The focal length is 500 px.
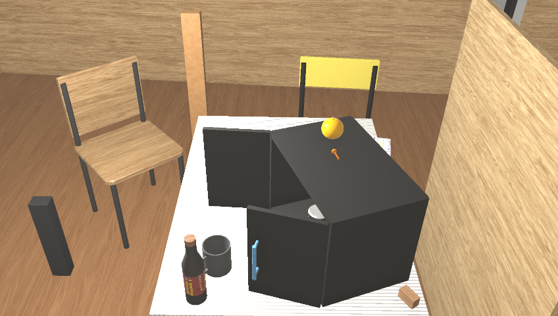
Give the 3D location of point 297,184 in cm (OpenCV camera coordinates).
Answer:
(6.1, 9.0, 170.6)

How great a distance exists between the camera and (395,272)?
144.5 cm

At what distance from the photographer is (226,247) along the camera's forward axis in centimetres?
152.0

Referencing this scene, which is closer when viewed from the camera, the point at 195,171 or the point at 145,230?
the point at 195,171

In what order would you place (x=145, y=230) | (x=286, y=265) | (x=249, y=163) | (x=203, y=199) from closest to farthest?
(x=286, y=265) → (x=249, y=163) → (x=203, y=199) → (x=145, y=230)

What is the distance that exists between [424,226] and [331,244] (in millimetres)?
1376

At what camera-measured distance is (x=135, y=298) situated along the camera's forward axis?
241.6cm

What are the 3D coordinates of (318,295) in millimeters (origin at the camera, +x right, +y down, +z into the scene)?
(107, 375, 1376)

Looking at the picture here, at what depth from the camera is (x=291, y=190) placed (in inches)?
67.38

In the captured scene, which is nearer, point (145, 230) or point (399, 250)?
point (399, 250)

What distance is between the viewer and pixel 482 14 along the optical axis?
184.7 centimetres

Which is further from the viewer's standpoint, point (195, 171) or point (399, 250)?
point (195, 171)

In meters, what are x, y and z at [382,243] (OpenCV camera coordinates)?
(0.277, 0.228, 1.345)

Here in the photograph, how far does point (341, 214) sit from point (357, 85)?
5.275 ft

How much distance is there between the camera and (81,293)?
2.431m

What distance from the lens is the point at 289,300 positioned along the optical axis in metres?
1.423

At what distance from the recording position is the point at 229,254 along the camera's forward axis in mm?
1470

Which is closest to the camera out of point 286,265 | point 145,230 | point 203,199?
point 286,265

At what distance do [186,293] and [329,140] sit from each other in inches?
23.84

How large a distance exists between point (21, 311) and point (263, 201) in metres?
1.423

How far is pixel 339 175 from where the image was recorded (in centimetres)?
138.3

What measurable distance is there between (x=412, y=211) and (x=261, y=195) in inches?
22.16

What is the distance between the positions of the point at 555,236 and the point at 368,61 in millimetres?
1514
